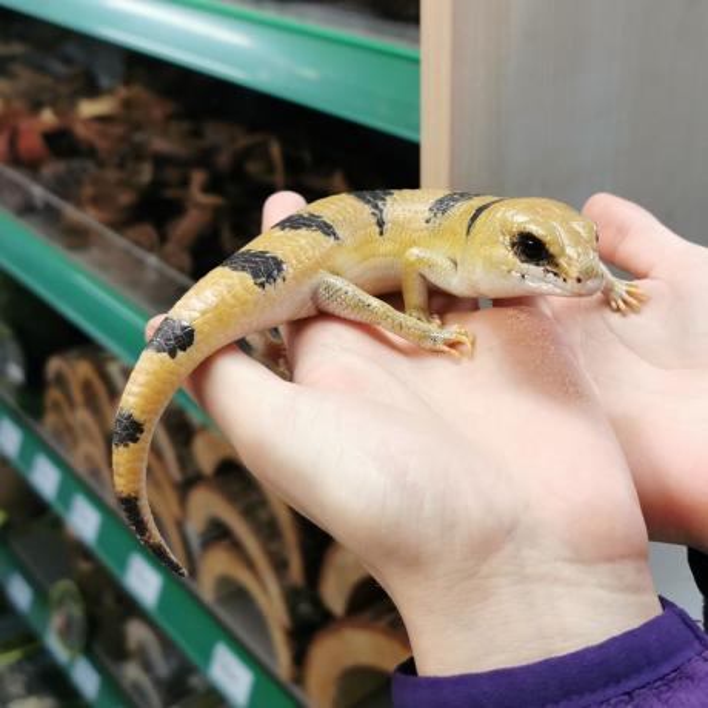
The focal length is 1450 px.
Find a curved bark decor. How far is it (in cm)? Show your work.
Position in the image: (280, 511)
Edge pixels: (199, 431), (303, 582)
Apparent span = √((303 - 199)² + (582 - 431)²) = 183 px
True span ≈ 13.8 cm
Depth = focal length · true span / apparent span = 1450 · 13.8 / 183 = 109.3 cm
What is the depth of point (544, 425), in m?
0.703
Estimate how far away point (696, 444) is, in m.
0.750
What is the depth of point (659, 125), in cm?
80.8
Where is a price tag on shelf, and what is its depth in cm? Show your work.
Position in the image: (142, 581)
Edge pixels: (131, 553), (154, 607)
Apparent span = √((154 - 131)² + (607 - 553)²) = 59 px
True span ≈ 4.7 cm
Depth = focal length · true span / apparent span = 1450 · 4.7 / 59 = 115.5 cm
